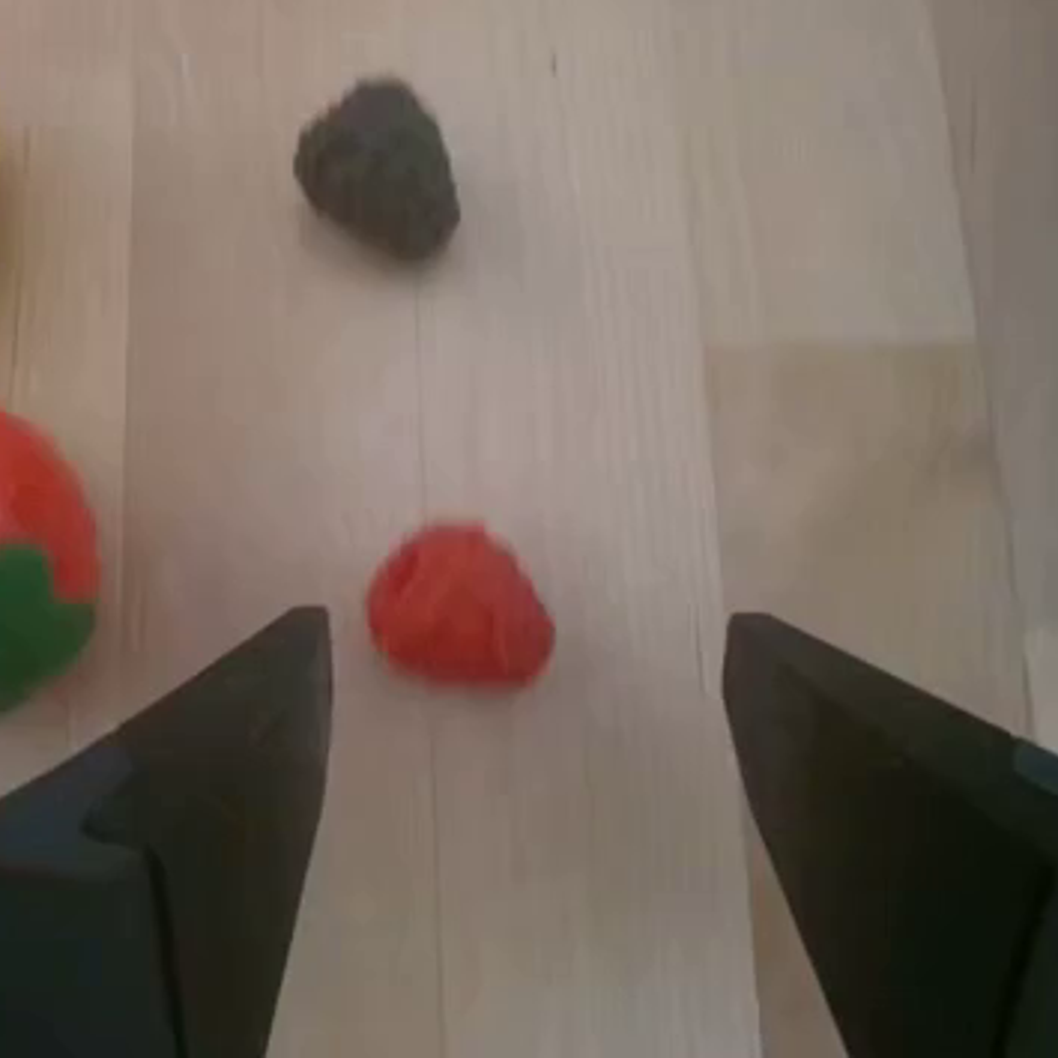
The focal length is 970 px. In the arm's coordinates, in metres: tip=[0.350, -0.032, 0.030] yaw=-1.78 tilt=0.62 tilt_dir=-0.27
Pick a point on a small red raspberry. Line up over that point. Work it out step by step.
Small red raspberry: pixel (458, 620)
Spot straight below the gripper: (496, 701)
Offset right in the picture: about -0.006 m
Offset up in the picture: about 0.011 m
Picture right, in the arm's axes = (cos(yaw), sin(yaw)) = (cos(-1.78), sin(-1.78)) = (-0.208, -0.978)
Picture up, in the arm's axes = (-sin(yaw), cos(yaw)) = (0.978, -0.208)
Move = offset right * picture right + offset up * picture up = -0.006 * (-0.208, -0.978) + 0.011 * (0.978, -0.208) = (0.012, 0.004) m
Goal = tip + move = (0.350, -0.032) + (0.012, 0.004) = (0.362, -0.028) m
Distance to move = sqrt(0.012^2 + 0.004^2) = 0.013 m
Lined up to begin with (within 0.02 m)? 0.013 < 0.02, so yes
